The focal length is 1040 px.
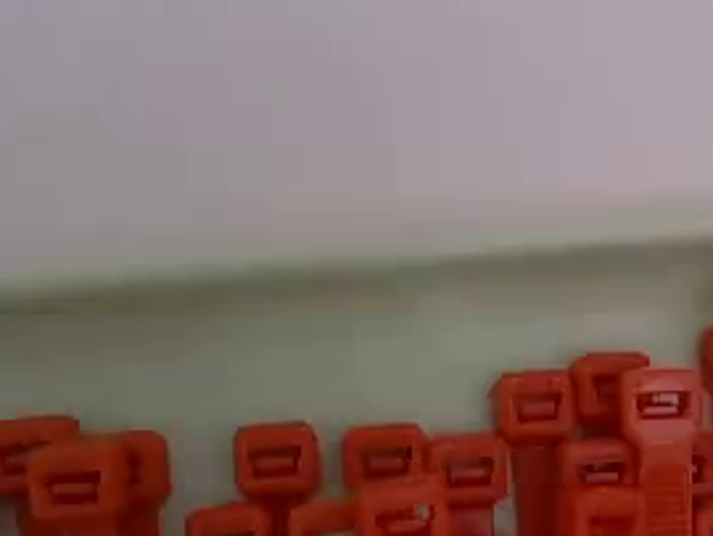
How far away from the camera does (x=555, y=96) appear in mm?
135

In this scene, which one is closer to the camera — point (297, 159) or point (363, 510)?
point (363, 510)

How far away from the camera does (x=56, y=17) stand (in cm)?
14.0

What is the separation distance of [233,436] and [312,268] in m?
0.021

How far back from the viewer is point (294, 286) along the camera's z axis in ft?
0.407

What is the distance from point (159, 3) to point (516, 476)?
0.074 metres

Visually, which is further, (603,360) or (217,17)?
(217,17)

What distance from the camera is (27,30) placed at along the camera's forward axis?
0.457 feet

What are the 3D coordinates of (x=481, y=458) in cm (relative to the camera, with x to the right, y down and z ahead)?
(1.4, 2.2, 11.6)

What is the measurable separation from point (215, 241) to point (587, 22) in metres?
0.056

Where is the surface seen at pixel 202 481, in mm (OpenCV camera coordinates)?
(-17, 24, 120)

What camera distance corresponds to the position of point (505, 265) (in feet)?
0.404

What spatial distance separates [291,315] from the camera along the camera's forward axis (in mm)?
124

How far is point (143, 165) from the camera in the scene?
134mm

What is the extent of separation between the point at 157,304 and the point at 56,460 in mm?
22

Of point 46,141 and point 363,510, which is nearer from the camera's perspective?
point 363,510

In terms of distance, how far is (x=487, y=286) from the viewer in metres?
0.123

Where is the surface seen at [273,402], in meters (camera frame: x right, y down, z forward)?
(-0.009, 0.016, 0.122)

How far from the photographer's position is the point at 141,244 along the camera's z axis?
0.130 metres
